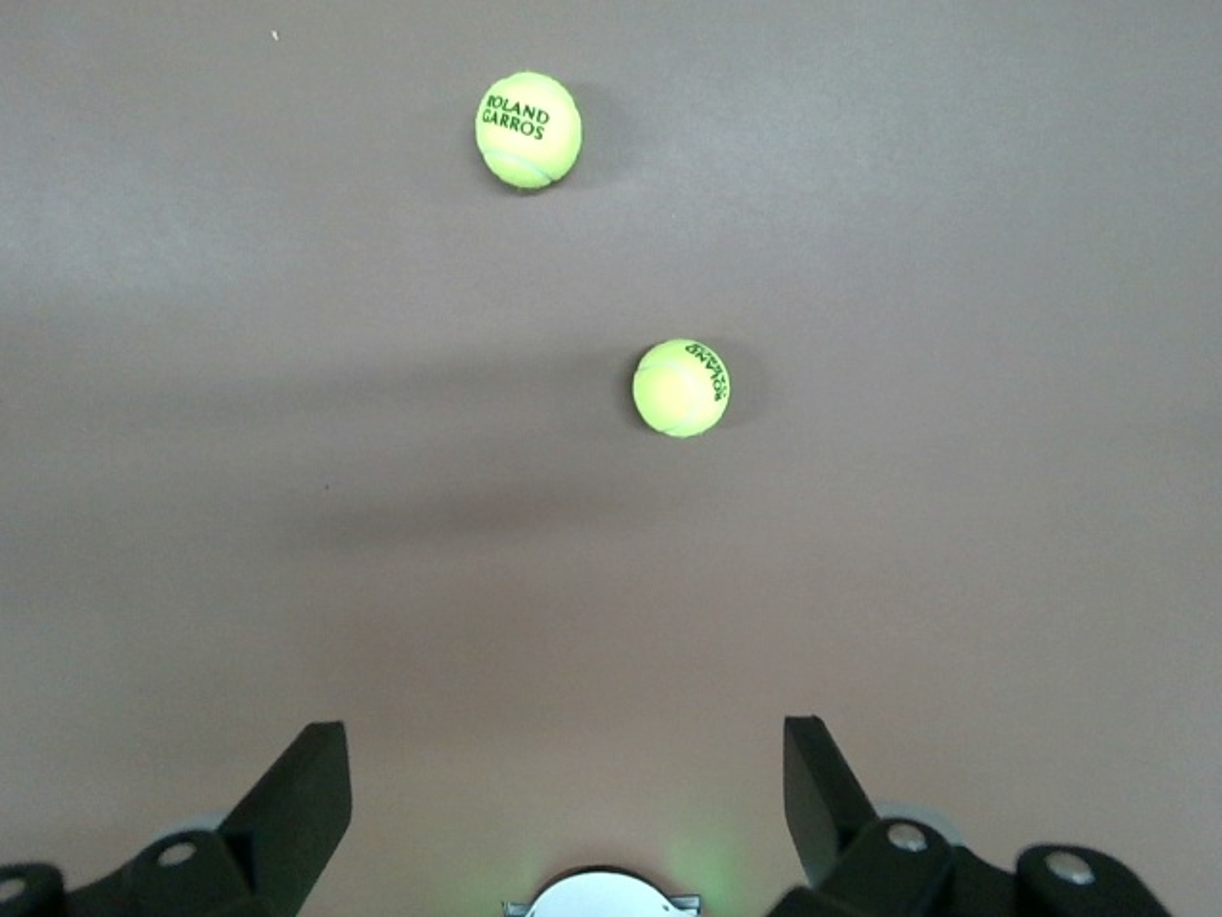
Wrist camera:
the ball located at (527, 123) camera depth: 17.6 in
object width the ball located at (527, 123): 2.6 in
